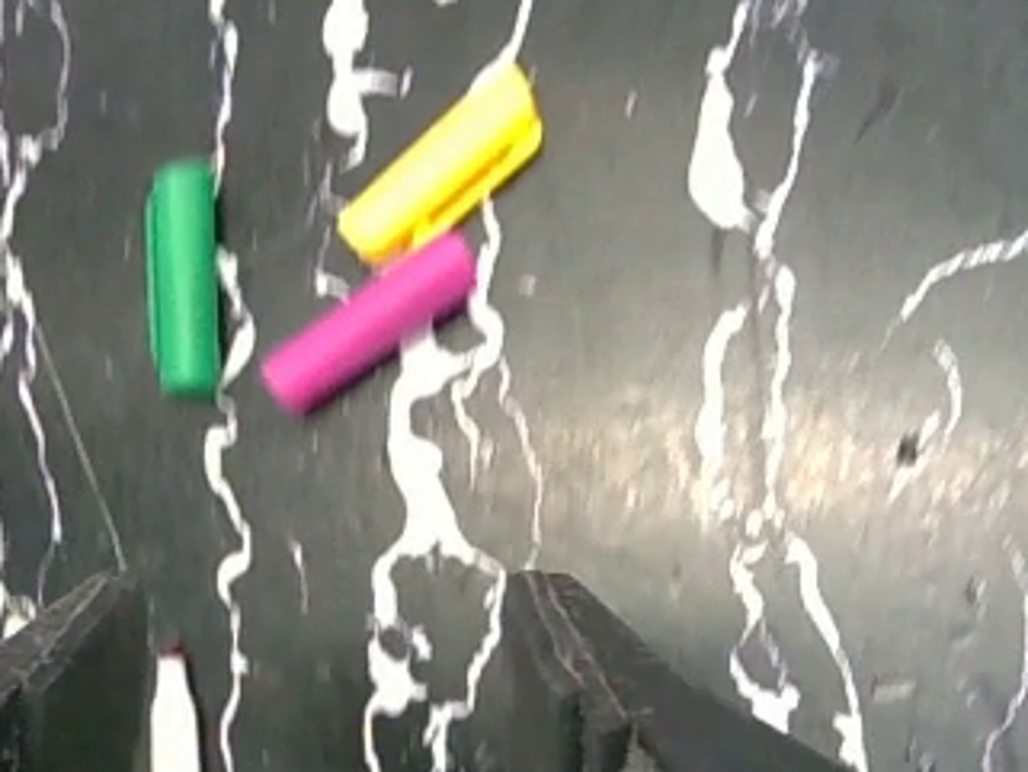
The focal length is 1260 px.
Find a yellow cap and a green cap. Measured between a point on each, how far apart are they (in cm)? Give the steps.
Yellow cap: pixel (485, 139), depth: about 22.1 cm
Green cap: pixel (184, 187), depth: about 23.2 cm
Difference across the image: about 5.5 cm
Depth difference = 23.2 - 22.1 = 1.1 cm
Straight-line distance = sqrt(difference across the image^2 + depth difference^2) = sqrt(5.5^2 + 1.1^2) = 5.6 cm
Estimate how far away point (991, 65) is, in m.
0.214
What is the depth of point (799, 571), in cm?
21.1
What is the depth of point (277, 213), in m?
0.239
